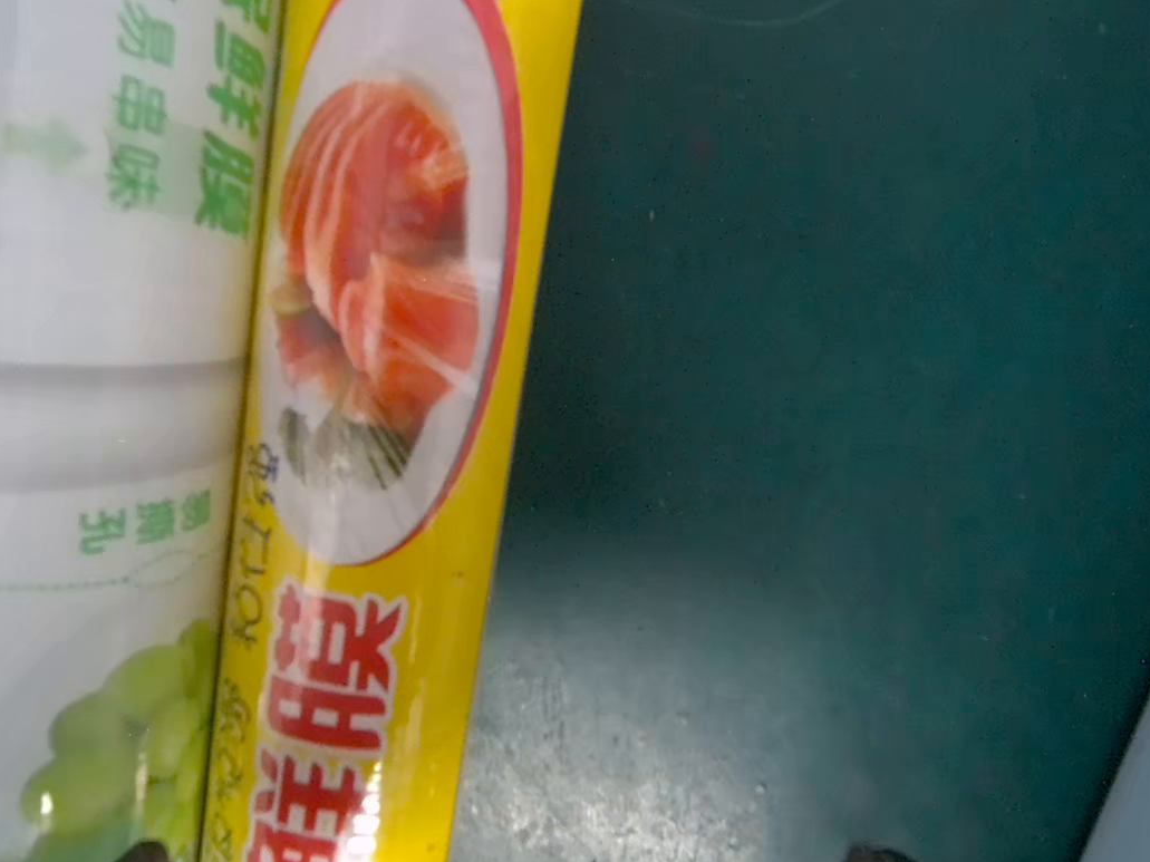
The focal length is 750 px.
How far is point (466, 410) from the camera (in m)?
0.097
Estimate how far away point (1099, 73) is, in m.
0.131
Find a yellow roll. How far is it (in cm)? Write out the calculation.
Position in the image: (387, 517)
Endpoints: (241, 469), (503, 504)
Size in the image = sqrt((503 - 241)**2 + (504 - 469)**2) = 264 px
Physical size ~ 3.5 cm
Depth = focal length * physical size / size in the image = 750 * 3.5 / 264 = 9.9 cm
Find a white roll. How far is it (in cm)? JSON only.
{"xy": [39, 282], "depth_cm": 8.2}
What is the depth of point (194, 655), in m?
0.105
